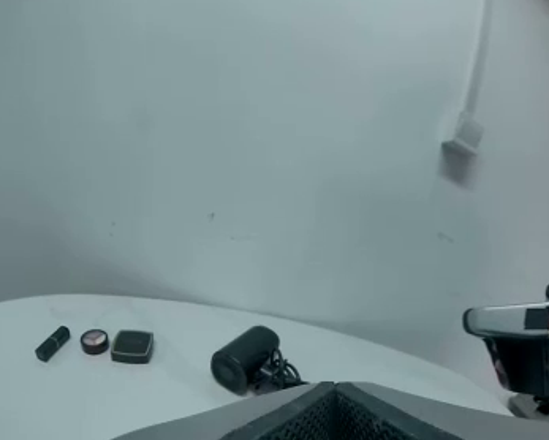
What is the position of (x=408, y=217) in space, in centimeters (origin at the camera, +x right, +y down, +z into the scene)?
(33.3, -1.6, 54.1)

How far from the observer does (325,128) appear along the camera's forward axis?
0.526 meters

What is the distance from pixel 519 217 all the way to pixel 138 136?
1086 millimetres

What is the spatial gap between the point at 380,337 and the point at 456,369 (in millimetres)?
403

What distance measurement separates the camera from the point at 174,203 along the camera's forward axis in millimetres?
555

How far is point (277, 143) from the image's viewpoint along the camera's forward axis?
20.98 inches

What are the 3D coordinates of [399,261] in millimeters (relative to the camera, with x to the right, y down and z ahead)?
(321, 102, 554)

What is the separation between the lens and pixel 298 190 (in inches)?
21.40

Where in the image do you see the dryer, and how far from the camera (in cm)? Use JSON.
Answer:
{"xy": [244, 358], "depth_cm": 32.5}

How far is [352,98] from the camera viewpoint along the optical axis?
514 mm

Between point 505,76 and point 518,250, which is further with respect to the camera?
point 518,250

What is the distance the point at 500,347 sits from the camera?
0.138 metres

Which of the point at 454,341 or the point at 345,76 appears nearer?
the point at 345,76

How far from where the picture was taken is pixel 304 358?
0.437 meters

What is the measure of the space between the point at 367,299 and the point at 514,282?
57.8cm

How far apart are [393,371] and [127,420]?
516 millimetres

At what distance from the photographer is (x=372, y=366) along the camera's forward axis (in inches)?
17.00

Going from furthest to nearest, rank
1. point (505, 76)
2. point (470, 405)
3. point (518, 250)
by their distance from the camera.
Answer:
point (518, 250) → point (505, 76) → point (470, 405)
